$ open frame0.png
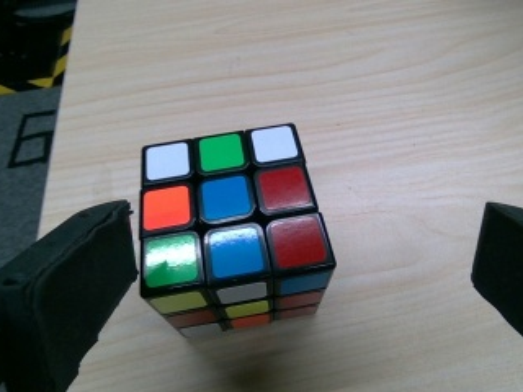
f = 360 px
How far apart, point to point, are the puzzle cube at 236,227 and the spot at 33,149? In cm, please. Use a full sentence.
Going straight from the puzzle cube at 236,227 to the spot at 33,149 covers 118.1 centimeters.
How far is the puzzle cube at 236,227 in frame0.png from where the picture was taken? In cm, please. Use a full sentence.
Seen from the camera, the puzzle cube at 236,227 in frame0.png lies at a depth of 10.8 centimeters.
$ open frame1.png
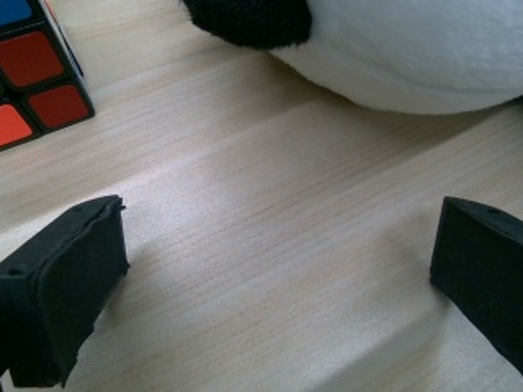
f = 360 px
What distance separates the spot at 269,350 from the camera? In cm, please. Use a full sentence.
In this image, the depth of the spot at 269,350 is roughly 9.1 centimeters.
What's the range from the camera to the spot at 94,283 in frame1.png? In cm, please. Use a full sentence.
The spot at 94,283 in frame1.png has a depth from the camera of 7.1 centimeters.
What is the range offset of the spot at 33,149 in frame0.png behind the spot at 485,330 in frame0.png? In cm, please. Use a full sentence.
Subtracting the depth of the spot at 485,330 in frame0.png from that of the spot at 33,149 in frame0.png gives 92.8 centimeters.
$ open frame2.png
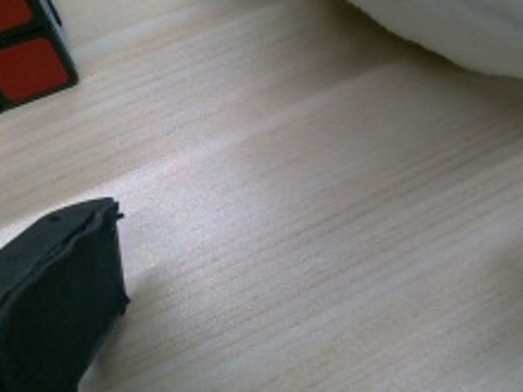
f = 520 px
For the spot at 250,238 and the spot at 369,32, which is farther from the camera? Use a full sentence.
Between the spot at 250,238 and the spot at 369,32, the greater distance from the camera belongs to the spot at 369,32.
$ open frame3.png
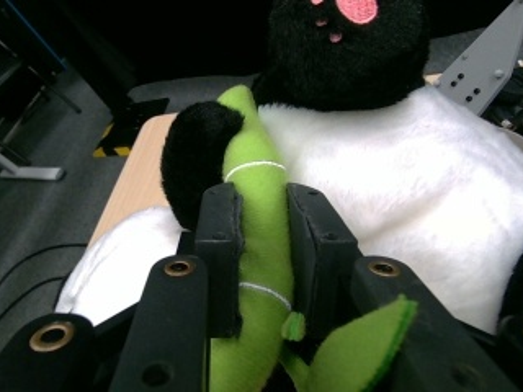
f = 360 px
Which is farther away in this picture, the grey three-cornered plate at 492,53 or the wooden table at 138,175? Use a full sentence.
Between the wooden table at 138,175 and the grey three-cornered plate at 492,53, the one that lies farther from the camera is the wooden table.
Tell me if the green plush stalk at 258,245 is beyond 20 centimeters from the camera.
No
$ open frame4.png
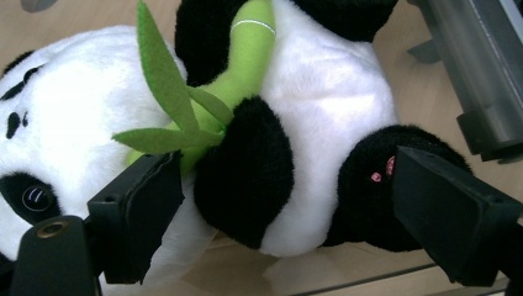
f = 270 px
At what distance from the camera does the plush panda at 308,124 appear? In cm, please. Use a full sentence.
From where the picture was taken, the plush panda at 308,124 is about 11.4 centimeters away.
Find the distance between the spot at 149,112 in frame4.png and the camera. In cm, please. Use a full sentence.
The distance from the camera to the spot at 149,112 in frame4.png comes out to 11.1 centimeters.
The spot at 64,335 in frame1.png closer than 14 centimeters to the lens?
Yes
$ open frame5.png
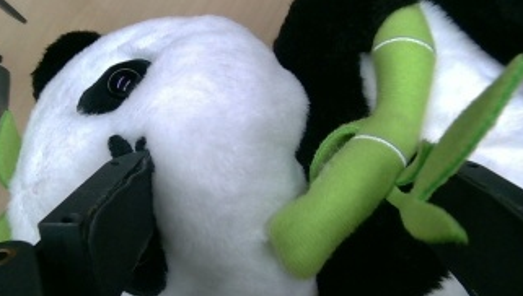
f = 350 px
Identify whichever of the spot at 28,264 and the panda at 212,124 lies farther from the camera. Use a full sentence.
Checking the spot at 28,264 against the panda at 212,124, the farther from the camera turns out to be the panda at 212,124.
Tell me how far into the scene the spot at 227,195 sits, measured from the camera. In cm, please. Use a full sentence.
Along the camera's viewing axis, the spot at 227,195 is 10.3 centimeters out.
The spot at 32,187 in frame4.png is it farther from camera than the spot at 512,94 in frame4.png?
Yes
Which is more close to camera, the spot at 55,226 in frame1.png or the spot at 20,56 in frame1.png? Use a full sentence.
Comparing the spot at 55,226 in frame1.png and the spot at 20,56 in frame1.png, the smaller distance from the camera belongs to the spot at 55,226 in frame1.png.
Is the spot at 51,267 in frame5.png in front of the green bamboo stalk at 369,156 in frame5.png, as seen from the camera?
Yes
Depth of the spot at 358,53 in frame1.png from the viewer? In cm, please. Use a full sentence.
The range from the camera to the spot at 358,53 in frame1.png is 8.2 centimeters.
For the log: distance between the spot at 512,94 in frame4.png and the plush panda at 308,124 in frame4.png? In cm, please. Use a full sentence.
The segment joining the spot at 512,94 in frame4.png and the plush panda at 308,124 in frame4.png has a length of 6.8 centimeters.
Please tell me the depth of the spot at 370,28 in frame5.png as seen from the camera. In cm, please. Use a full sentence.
The estimated depth of the spot at 370,28 in frame5.png from the camera is 12.2 centimeters.
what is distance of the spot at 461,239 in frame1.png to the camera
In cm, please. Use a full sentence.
Measured from the camera, the spot at 461,239 in frame1.png is 8.0 centimeters away.
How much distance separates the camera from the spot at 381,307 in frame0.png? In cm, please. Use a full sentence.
The distance between the lens and the spot at 381,307 in frame0.png is 14.8 centimeters.
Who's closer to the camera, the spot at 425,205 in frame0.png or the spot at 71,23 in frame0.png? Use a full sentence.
Measured from the camera, the closer of the spot at 425,205 in frame0.png and the spot at 71,23 in frame0.png is the spot at 425,205 in frame0.png.
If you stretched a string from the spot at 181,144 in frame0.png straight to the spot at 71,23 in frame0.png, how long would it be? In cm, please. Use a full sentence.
The real-world distance between the spot at 181,144 in frame0.png and the spot at 71,23 in frame0.png is approximately 149.9 centimeters.
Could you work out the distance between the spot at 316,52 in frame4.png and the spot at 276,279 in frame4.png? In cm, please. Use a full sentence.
Taking depth into account, the spot at 316,52 in frame4.png and the spot at 276,279 in frame4.png are 16.2 centimeters apart.
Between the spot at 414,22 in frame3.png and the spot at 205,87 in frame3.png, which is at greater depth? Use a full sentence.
Depth comparison of the spot at 414,22 in frame3.png and the spot at 205,87 in frame3.png: the farther is the spot at 205,87 in frame3.png.
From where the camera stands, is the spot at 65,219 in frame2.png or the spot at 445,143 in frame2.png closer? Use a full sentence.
The spot at 65,219 in frame2.png and the spot at 445,143 in frame2.png differ in depth, and the closer of them is the spot at 65,219 in frame2.png.
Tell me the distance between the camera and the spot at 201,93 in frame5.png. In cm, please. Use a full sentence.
The depth of the spot at 201,93 in frame5.png is 10.8 centimeters.
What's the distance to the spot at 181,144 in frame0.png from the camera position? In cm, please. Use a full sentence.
From the look of it, the spot at 181,144 in frame0.png is 12.7 centimeters from the camera.
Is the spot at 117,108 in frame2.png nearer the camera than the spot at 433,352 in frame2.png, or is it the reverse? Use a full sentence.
Of the spot at 117,108 in frame2.png and the spot at 433,352 in frame2.png, nearest the camera position is the spot at 433,352 in frame2.png.
